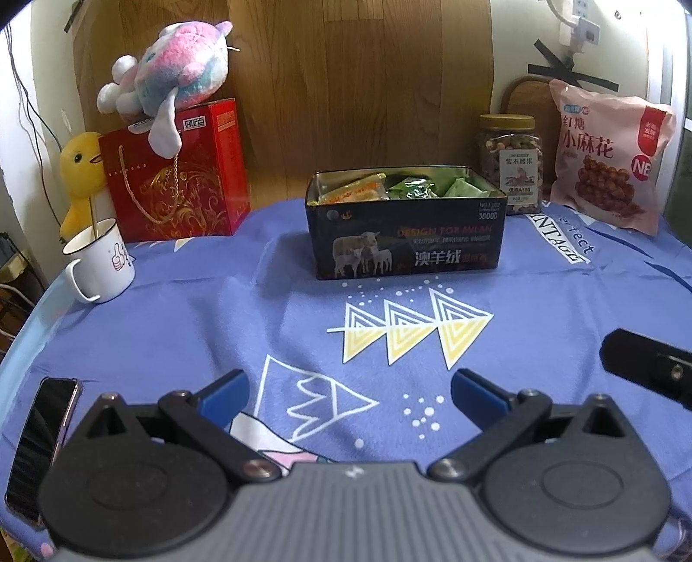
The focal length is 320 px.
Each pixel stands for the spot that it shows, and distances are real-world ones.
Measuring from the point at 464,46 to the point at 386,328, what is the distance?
442 mm

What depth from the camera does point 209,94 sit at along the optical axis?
0.35 m

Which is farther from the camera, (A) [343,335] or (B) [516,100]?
(B) [516,100]

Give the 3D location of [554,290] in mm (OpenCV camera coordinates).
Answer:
(207, -6, 287)

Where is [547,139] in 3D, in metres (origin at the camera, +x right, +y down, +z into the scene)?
(0.335, -0.272, 0.436)

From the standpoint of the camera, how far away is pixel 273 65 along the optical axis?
0.38 metres

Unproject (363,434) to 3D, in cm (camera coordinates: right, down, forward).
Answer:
(0.6, 9.0, 19.6)

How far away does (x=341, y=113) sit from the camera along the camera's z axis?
0.44 m

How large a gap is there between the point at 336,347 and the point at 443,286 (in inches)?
4.87

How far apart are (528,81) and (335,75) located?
0.32 meters

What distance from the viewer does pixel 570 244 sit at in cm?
36.0

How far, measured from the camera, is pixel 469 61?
37.5 centimetres

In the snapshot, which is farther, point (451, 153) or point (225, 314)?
point (451, 153)

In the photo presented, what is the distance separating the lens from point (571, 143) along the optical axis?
394 millimetres

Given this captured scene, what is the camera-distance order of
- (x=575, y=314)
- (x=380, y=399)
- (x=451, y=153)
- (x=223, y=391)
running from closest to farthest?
(x=223, y=391), (x=380, y=399), (x=575, y=314), (x=451, y=153)

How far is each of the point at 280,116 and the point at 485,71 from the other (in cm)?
33.3

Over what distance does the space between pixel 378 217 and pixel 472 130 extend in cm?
31.4

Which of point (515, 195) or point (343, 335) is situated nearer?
point (343, 335)

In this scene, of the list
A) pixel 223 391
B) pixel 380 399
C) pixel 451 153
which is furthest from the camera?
pixel 451 153

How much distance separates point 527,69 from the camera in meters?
0.38

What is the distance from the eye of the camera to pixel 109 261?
12.13 inches

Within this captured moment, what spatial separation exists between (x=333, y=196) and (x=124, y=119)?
0.35m

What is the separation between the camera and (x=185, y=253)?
385 mm
